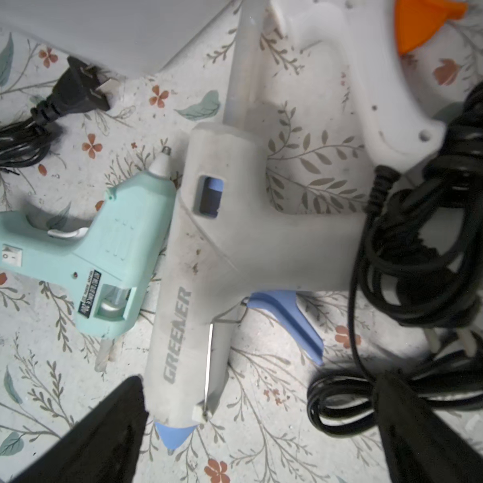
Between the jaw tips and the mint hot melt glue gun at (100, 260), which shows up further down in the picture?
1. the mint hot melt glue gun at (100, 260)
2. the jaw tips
2
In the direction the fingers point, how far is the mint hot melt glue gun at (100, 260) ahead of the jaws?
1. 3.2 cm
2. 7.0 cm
2
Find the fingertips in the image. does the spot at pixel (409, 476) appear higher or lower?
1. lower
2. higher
1
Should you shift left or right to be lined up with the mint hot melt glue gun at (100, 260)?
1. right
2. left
2
